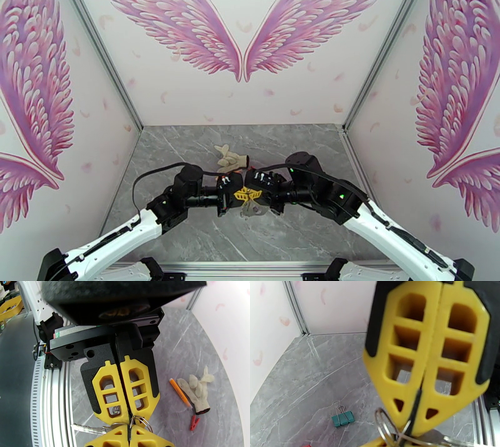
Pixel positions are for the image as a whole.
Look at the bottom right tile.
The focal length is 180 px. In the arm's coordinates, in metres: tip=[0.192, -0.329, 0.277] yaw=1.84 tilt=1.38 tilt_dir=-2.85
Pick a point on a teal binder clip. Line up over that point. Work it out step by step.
Teal binder clip: pixel (343, 418)
Spot straight below the gripper: (405, 438)
Error right in the image ~ -0.167 m
Error up in the image ~ 0.168 m
Image right, in the arm's axes = (cos(yaw), sin(yaw)) = (cos(1.84), sin(1.84)) = (-0.266, 0.964)
Image up, in the arm's axes = (-sin(yaw), cos(yaw)) = (-0.964, -0.266)
Move = error right * image right + error up * image up = -0.167 * (-0.266, 0.964) + 0.168 * (-0.964, -0.266) = (-0.118, -0.206) m
Target = tip + move = (0.192, -0.329) + (-0.118, -0.206) = (0.074, -0.535) m
Length of the move = sqrt((-0.118)**2 + (-0.206)**2) = 0.237 m
Lined up before the move (within 0.02 m)? 0.237 >= 0.02, so no
